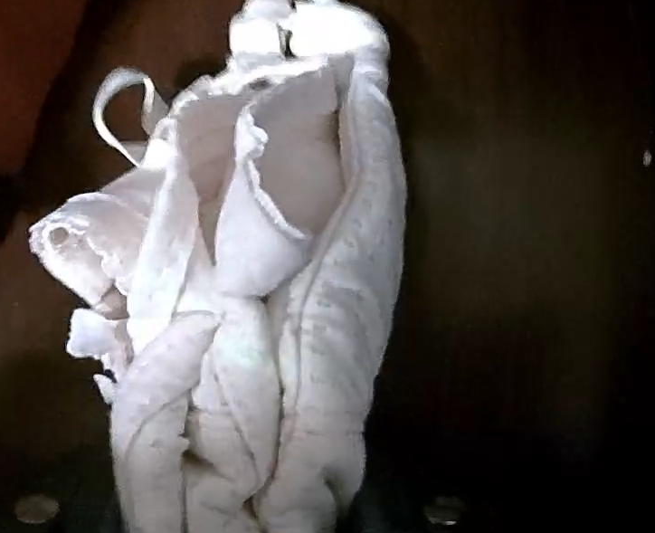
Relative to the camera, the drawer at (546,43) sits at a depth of 13.6 cm.
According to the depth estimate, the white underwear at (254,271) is 9.3 cm from the camera.
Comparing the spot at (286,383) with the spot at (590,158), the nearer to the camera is the spot at (286,383).
